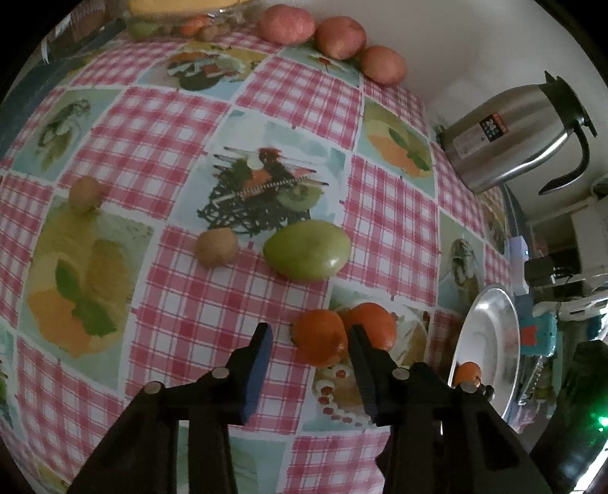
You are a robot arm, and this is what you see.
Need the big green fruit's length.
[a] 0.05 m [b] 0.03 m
[a]
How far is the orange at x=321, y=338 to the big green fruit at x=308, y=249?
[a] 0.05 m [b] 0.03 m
[a]
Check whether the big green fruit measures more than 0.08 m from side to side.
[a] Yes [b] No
[b]
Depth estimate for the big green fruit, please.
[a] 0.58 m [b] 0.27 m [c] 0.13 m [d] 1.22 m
[c]
